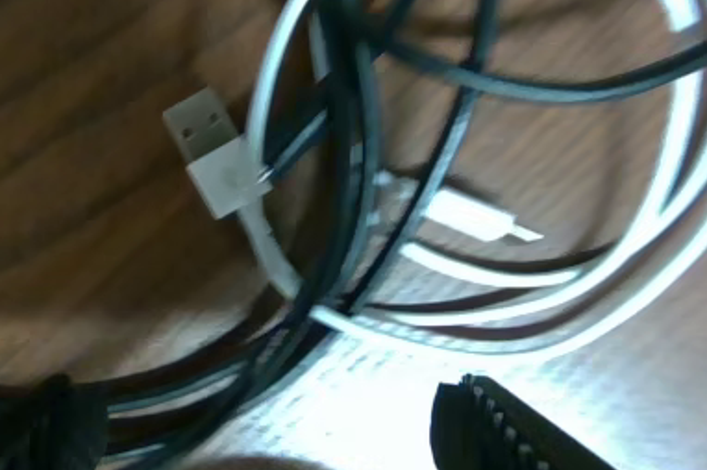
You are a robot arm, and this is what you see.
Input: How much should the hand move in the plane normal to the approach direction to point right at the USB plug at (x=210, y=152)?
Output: 0.013 meters left, then 0.023 meters up.
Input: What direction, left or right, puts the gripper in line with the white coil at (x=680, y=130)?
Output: Right.
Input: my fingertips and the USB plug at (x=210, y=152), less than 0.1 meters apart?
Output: Yes.
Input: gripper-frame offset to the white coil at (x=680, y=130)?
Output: 0.099 meters right, then 0.024 meters up, then 0.065 meters forward.
